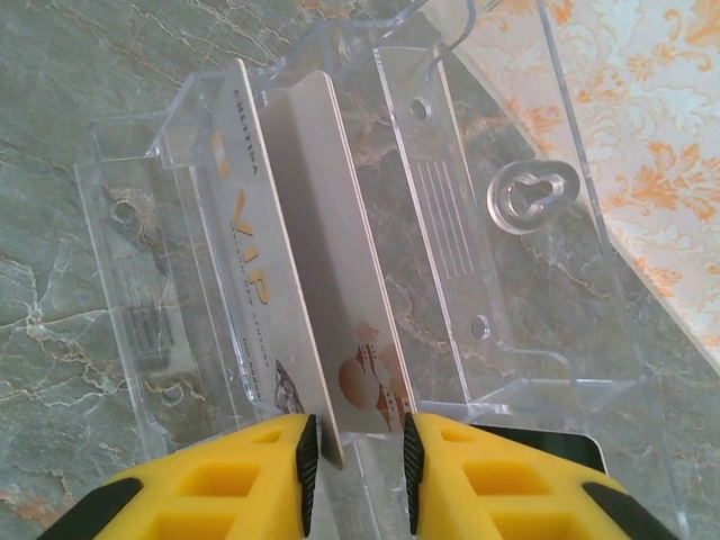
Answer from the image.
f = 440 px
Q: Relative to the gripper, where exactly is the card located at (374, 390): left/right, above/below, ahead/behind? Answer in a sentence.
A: Go 3mm right, 0mm up and 13mm forward.
